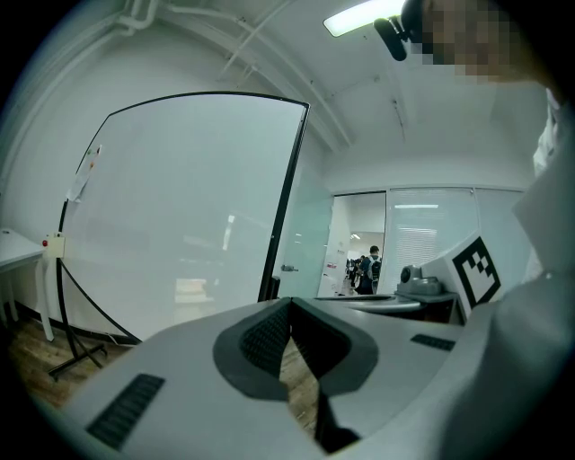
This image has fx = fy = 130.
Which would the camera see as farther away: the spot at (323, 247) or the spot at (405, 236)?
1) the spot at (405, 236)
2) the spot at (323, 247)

2)

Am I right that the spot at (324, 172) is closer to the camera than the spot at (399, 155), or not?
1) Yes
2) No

2)

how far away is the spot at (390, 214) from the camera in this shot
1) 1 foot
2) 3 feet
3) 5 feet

3)

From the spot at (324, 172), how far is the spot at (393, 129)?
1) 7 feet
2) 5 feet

2)

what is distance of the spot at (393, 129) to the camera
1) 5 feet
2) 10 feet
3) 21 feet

1)

